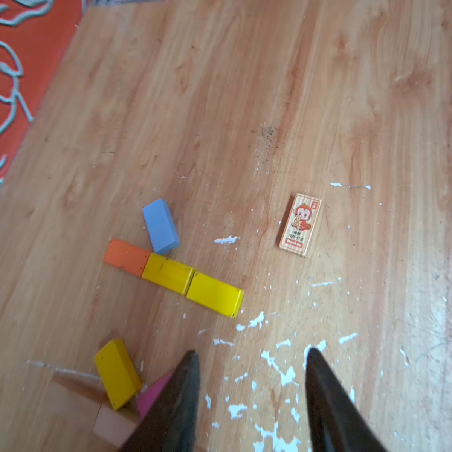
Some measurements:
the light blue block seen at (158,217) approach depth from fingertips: 22.2 cm
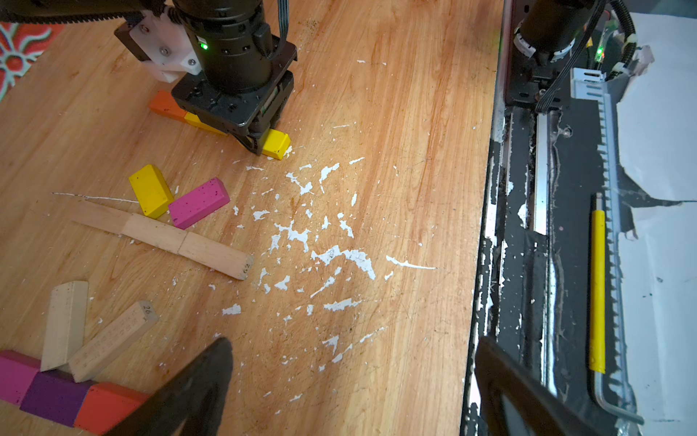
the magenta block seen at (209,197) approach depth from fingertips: 19.0 cm
